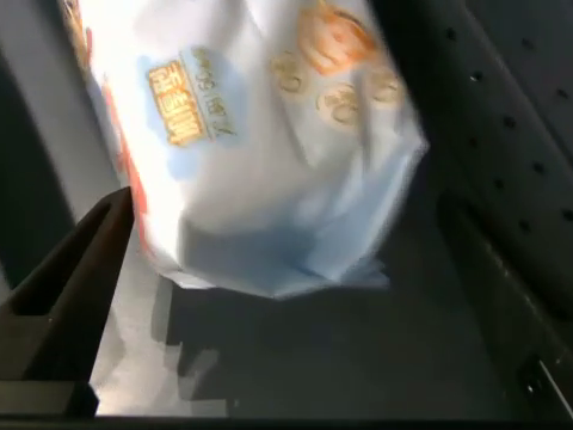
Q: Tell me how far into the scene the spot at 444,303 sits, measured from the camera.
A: Around 20.2 centimeters.
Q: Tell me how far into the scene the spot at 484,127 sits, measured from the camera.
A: Around 19.7 centimeters.
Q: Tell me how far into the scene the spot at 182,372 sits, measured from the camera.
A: Around 16.3 centimeters.
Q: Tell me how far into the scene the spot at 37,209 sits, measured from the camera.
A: Around 16.3 centimeters.
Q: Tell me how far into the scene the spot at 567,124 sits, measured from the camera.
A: Around 16.4 centimeters.
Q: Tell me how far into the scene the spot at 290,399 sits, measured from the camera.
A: Around 17.0 centimeters.
